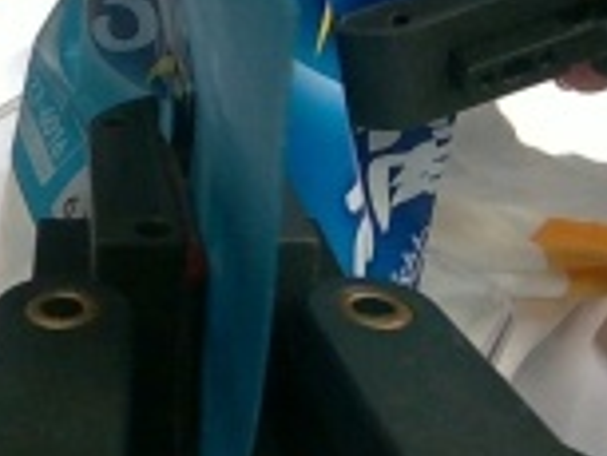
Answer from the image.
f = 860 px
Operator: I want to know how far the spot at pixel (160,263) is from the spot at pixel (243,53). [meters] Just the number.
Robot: 0.020
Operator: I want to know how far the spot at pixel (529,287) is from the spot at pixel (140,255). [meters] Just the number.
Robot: 0.285
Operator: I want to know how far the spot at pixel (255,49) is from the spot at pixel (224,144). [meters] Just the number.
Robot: 0.011
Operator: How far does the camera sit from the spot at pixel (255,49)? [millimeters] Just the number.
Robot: 68
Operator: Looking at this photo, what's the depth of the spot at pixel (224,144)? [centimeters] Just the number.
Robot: 7.6
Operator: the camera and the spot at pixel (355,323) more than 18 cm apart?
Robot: No
